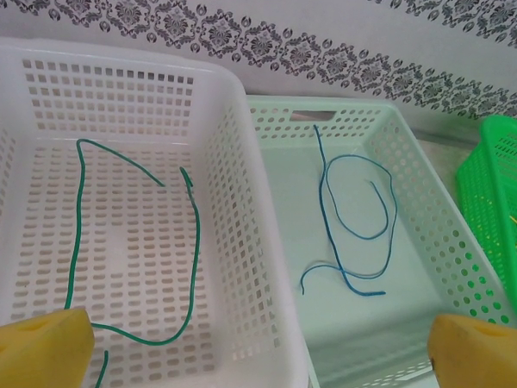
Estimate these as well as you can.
distance from fingertips to the white basket seen at [117, 56]? Use inches.

Approximately 13.4 inches

distance from fingertips to the pale green basket seen at [401, 125]? Use inches.

Approximately 17.5 inches

